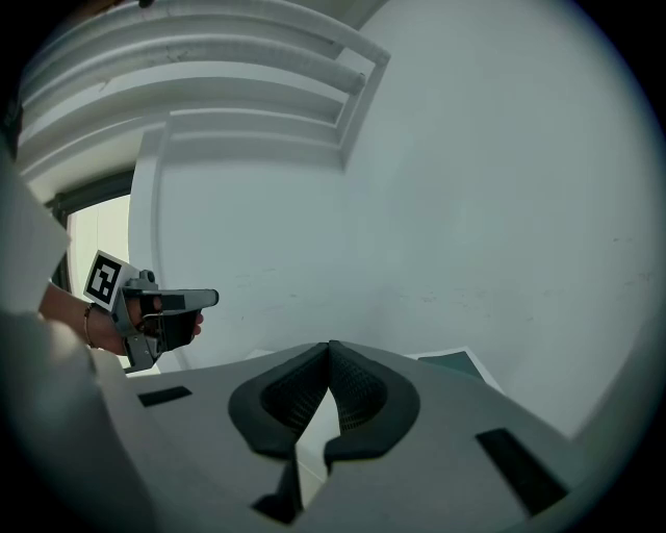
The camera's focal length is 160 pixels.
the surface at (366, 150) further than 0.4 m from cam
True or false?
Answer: True.
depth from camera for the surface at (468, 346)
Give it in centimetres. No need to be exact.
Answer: 40 cm or so.
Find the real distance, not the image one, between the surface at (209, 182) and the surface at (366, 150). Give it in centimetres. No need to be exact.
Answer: ~73 cm
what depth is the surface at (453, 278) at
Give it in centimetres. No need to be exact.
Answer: Looks like 45 cm.
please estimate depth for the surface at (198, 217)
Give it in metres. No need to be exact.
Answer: Depth: 0.50 m.
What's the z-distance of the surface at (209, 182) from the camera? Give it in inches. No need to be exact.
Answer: I'd say 20 in.
